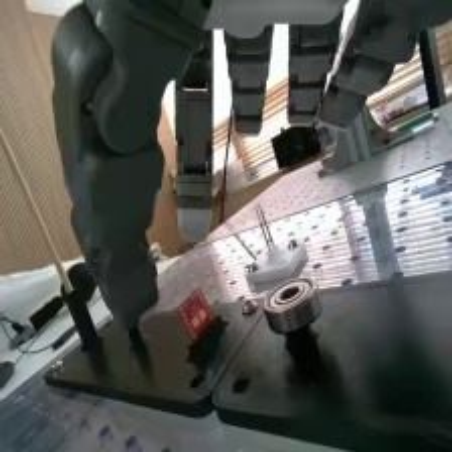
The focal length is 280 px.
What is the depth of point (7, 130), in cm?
223.1
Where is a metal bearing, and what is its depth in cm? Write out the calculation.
Position in the image: (293, 305)
Opposite edges: (267, 314), (319, 297)
Size in pixels = sqrt((319 - 267)**2 + (314 - 297)**2) = 55 px
Actual size ~ 2.1 cm
Depth = focal length * actual size / size in pixels = 280 * 2.1 / 55 = 10.7 cm
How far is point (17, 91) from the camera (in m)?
2.35
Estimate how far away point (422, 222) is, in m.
0.17
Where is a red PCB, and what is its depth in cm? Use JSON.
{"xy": [196, 315], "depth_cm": 15.4}
